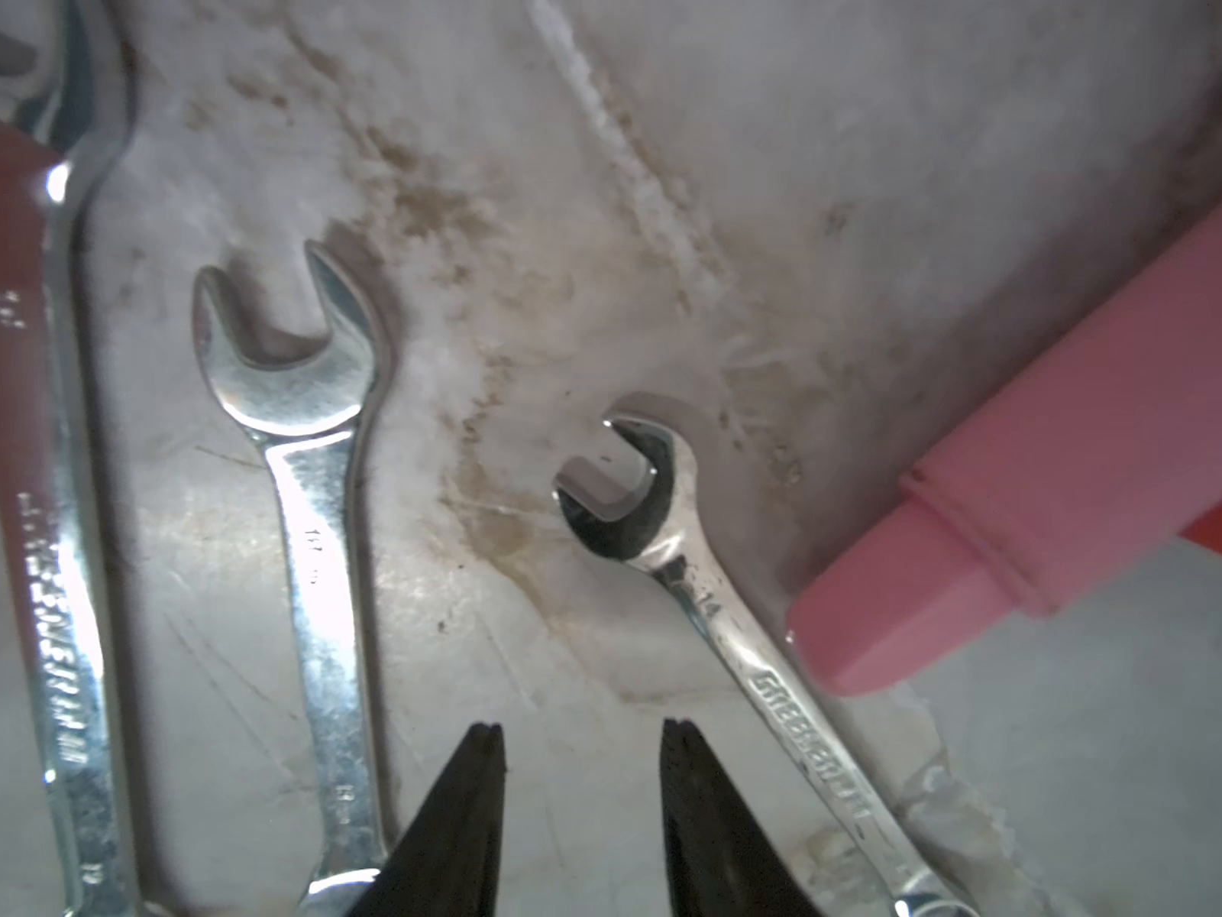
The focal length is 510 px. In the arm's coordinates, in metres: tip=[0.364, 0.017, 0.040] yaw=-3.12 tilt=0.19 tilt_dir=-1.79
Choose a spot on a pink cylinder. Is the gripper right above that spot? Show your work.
Pink cylinder: pixel (1178, 393)
Going straight down, the gripper lands at: (584, 655)
Gap right in the picture ≈ 0.087 m
Gap up in the picture ≈ 0.063 m
Picture right, in the arm's axes = (cos(yaw), sin(yaw)) = (cos(-3.12), sin(-3.12)) = (-1.000, -0.022)
Picture up, in the arm's axes = (-sin(yaw), cos(yaw)) = (0.022, -1.000)
Move = gap right × picture right + gap up × picture up = 0.087 × (-1.000, -0.022) + 0.063 × (0.022, -1.000) = (-0.086, -0.065) m
Target = tip + move = (0.364, 0.017) + (-0.086, -0.065) = (0.278, -0.048) m
Distance to move = √((-0.086)² + (-0.065)²) = 0.108 m
Lined up (within 0.02 m)? 0.108 ≥ 0.02, so no
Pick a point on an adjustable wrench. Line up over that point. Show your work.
Adjustable wrench: pixel (644, 529)
Going straight down, the gripper lands at: (584, 655)
Gap right in the picture ≈ 0.013 m
Gap up in the picture ≈ 0.031 m
Picture right, in the arm's axes = (cos(yaw), sin(yaw)) = (cos(-3.12), sin(-3.12)) = (-1.000, -0.022)
Picture up, in the arm's axes = (-sin(yaw), cos(yaw)) = (0.022, -1.000)
Move = gap right × picture right + gap up × picture up = 0.013 × (-1.000, -0.022) + 0.031 × (0.022, -1.000) = (-0.012, -0.031) m
Target = tip + move = (0.364, 0.017) + (-0.012, -0.031) = (0.352, -0.014) m
Distance to move = √((-0.012)² + (-0.031)²) = 0.033 m
Lined up before moving (within 0.02 m)? 0.033 ≥ 0.02, so no
